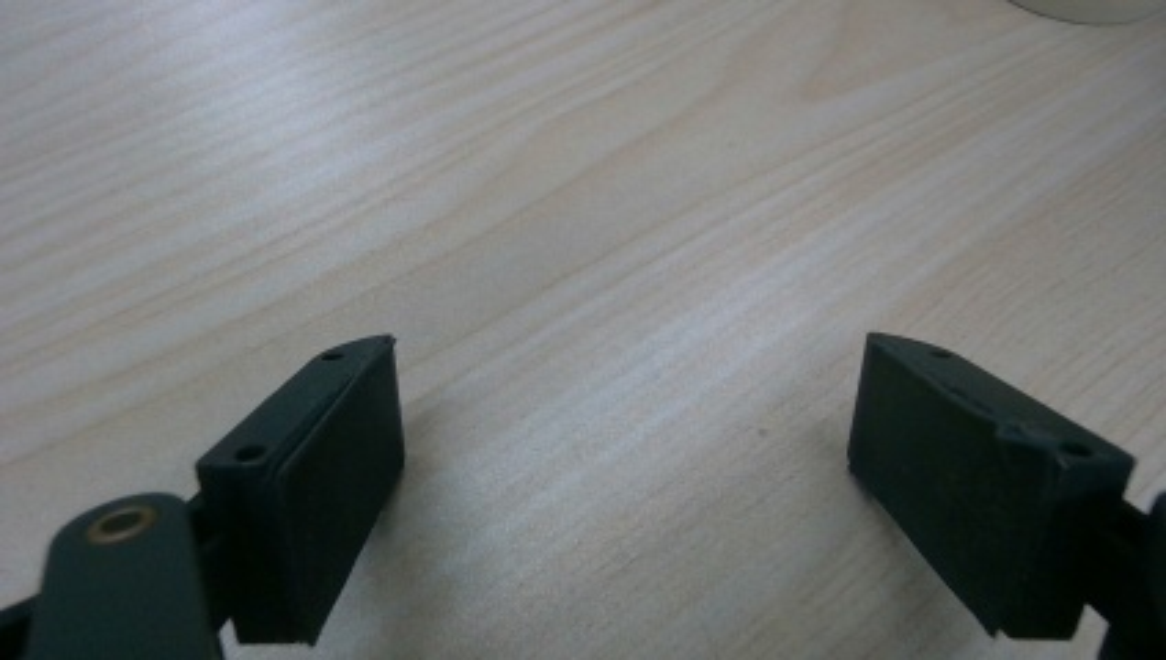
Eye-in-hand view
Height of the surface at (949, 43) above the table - 0.0 centimeters.
